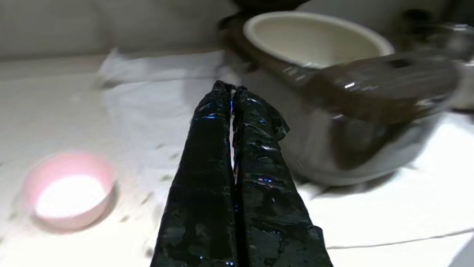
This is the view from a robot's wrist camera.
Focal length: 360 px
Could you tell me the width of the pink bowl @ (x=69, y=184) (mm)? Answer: 113
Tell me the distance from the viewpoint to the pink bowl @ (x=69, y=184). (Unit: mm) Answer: 510
